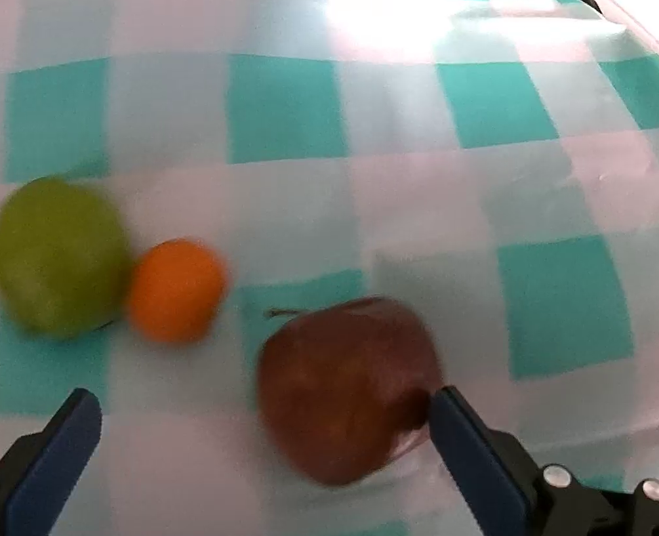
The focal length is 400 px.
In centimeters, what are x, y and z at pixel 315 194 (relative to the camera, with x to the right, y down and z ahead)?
(-0.6, -3.2, 17.4)

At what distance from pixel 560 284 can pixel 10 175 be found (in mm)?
240

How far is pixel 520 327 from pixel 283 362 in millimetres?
89

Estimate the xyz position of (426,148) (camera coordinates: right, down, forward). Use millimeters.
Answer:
(45, -54, 176)

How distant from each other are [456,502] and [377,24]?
0.761 ft

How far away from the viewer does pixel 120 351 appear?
140 mm

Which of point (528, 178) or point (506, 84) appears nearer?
point (528, 178)

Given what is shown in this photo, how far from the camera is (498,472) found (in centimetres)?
7.5

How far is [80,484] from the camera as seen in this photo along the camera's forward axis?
0.108 metres

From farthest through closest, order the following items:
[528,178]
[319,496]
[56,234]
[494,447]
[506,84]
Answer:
[506,84] > [528,178] > [319,496] > [56,234] > [494,447]

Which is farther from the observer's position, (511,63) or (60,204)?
(511,63)

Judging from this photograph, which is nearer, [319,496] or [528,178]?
[319,496]

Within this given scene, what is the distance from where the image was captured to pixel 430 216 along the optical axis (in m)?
0.163

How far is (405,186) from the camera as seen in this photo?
171 mm

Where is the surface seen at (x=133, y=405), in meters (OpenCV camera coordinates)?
(-0.072, 0.052, 0.131)

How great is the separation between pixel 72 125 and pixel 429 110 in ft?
0.550

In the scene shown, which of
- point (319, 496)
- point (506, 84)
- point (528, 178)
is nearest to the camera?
point (319, 496)

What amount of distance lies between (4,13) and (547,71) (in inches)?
10.93

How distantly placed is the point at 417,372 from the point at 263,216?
0.095 meters

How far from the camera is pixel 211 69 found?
166mm

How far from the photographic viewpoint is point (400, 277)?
15.6 cm

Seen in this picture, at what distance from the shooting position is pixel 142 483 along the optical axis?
117mm

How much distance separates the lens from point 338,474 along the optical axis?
11.2cm
